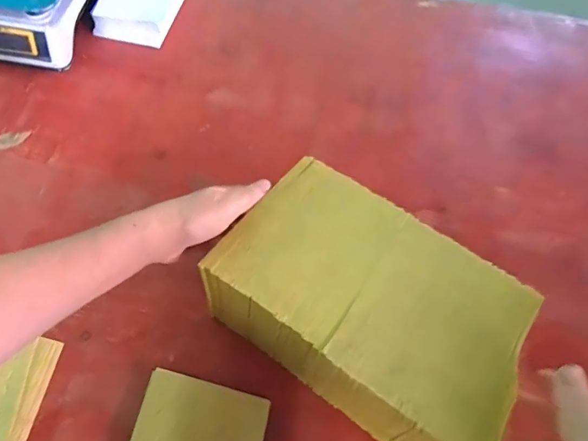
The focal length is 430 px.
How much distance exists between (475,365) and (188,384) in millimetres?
253

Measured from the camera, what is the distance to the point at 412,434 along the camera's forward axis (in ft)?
1.23

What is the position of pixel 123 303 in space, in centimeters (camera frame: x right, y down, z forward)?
(-19.1, 9.2, 45.5)

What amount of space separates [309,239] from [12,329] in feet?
0.83

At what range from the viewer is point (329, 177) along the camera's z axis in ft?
1.43

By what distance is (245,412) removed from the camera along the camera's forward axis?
41.4 cm

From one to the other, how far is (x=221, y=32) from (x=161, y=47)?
9.7 centimetres

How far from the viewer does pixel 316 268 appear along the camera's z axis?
0.39 m

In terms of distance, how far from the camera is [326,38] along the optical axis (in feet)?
2.31

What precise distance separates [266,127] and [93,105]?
252 millimetres

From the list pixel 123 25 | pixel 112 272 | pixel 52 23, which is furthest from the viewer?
pixel 123 25

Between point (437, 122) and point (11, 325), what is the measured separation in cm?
57.2

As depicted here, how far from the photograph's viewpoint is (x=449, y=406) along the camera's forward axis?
345mm

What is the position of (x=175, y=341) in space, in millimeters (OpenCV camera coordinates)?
(-129, 130, 451)

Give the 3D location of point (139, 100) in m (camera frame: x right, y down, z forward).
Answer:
(-0.224, -0.174, 0.598)

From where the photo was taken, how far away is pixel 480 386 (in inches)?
13.99

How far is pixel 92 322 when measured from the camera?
440 mm

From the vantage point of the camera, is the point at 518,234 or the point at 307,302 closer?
the point at 307,302

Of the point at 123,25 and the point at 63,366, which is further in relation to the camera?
the point at 123,25

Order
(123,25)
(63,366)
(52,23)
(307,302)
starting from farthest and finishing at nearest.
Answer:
1. (123,25)
2. (52,23)
3. (63,366)
4. (307,302)

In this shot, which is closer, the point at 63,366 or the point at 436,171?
the point at 63,366

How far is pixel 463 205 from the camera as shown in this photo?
1.943 feet

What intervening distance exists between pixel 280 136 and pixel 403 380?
379 millimetres
